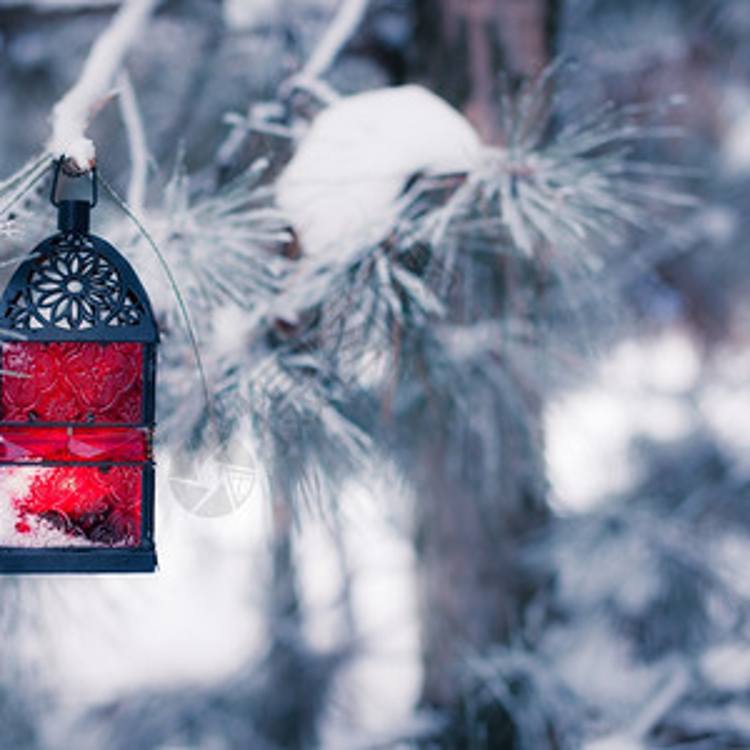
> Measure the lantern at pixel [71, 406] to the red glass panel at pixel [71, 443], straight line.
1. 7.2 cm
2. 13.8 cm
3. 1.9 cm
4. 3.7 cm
3
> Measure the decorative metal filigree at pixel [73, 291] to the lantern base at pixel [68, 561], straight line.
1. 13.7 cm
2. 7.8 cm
1
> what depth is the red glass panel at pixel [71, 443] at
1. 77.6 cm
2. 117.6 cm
1
